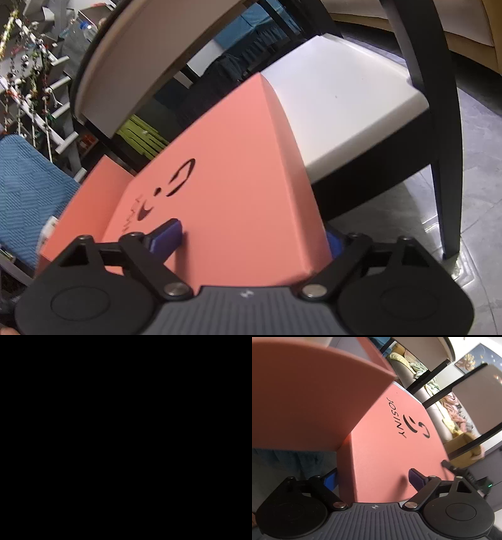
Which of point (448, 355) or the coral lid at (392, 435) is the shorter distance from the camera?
the coral lid at (392, 435)
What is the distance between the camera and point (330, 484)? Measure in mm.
103 millimetres
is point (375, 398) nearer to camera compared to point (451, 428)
yes
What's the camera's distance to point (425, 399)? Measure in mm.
1017 millimetres
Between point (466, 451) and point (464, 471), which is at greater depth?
point (466, 451)
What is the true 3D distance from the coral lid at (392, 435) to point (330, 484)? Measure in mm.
107 millimetres
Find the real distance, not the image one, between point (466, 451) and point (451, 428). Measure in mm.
527 millimetres
